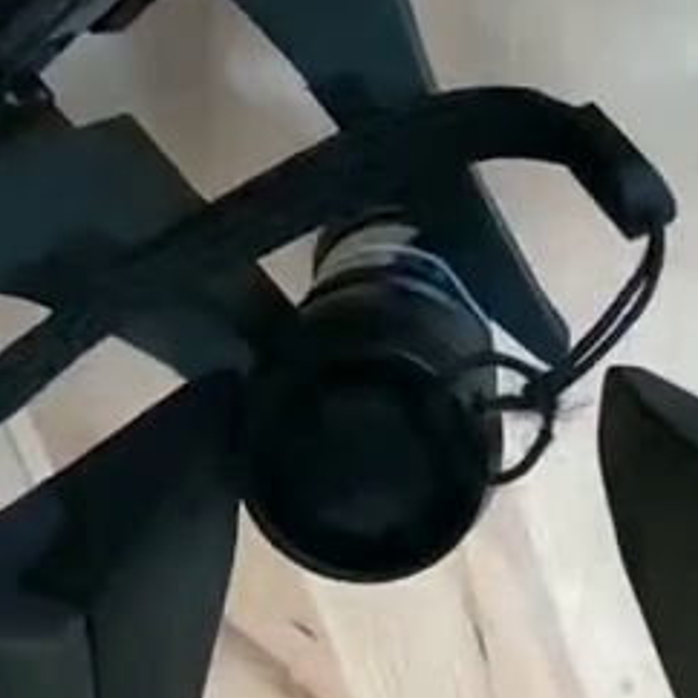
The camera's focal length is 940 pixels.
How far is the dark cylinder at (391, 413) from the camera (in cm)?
9.6
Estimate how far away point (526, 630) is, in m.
0.208
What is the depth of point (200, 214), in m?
0.126
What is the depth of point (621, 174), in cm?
10.9
